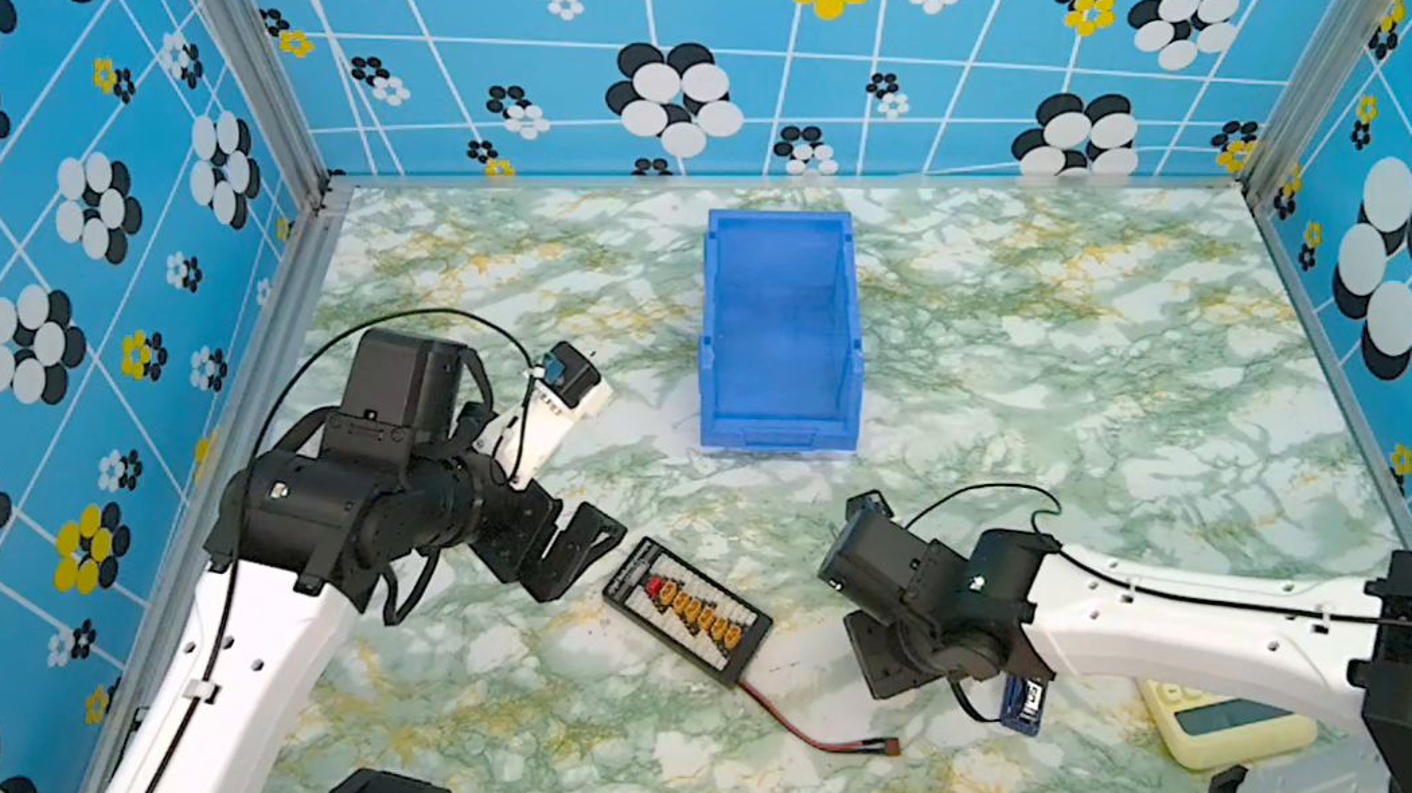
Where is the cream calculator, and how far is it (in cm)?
(1200, 726), 80.1 cm
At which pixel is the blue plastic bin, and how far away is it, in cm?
(781, 321), 109.5 cm
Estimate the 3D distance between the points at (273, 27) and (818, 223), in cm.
63.8
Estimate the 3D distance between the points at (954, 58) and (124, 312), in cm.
88.5
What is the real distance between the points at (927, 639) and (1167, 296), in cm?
61.3
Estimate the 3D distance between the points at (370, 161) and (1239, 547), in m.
1.058
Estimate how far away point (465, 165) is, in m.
1.255
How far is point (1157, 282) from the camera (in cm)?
112.6
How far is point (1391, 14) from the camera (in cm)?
102.6
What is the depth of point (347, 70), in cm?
114.1
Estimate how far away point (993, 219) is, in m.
1.190
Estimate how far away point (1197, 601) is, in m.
0.518
